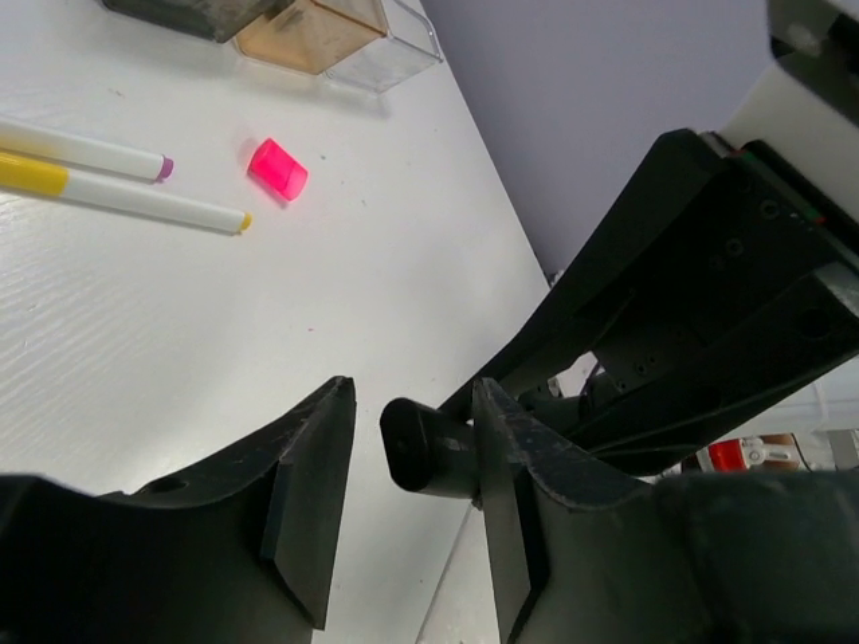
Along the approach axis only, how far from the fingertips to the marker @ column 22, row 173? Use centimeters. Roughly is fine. 9
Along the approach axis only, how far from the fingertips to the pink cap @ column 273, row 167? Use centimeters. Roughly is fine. 19
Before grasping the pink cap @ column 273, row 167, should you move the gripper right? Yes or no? no
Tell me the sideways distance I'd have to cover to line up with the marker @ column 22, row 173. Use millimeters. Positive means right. -153
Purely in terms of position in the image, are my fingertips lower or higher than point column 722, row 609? higher
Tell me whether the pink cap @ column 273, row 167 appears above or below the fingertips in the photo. above
